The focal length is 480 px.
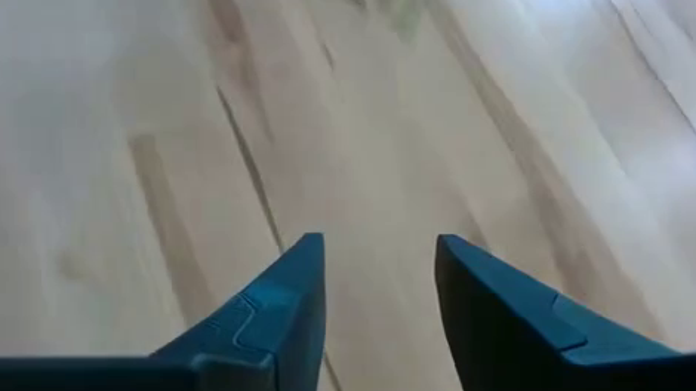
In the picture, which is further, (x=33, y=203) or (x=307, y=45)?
(x=307, y=45)

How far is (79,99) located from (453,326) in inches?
7.38

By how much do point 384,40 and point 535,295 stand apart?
0.19 meters

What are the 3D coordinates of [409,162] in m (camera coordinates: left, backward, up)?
(-0.029, -0.225, 0.016)

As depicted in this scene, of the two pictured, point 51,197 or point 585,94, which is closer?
point 51,197

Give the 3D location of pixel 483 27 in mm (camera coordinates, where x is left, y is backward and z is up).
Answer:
(-73, -257, 90)

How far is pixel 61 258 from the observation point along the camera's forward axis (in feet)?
0.61

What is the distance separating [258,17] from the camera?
23.4 centimetres

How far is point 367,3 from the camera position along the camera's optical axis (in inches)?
9.76

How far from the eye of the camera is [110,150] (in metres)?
0.20

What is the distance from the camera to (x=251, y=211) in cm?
20.5

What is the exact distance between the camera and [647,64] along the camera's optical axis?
10.61 inches

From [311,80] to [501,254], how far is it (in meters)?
0.12

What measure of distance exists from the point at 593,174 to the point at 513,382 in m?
0.20

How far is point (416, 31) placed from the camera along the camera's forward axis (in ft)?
0.81

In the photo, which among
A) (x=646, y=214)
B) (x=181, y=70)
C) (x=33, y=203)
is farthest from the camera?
(x=646, y=214)

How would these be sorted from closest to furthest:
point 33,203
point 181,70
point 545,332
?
point 545,332, point 33,203, point 181,70

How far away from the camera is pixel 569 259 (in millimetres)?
224

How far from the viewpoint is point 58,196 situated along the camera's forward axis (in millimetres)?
193

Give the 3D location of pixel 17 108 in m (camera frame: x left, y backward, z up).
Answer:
(0.138, -0.200, 0.036)

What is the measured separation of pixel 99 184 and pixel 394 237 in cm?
12.5

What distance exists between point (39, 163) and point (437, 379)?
0.602ft

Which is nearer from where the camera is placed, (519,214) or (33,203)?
(33,203)
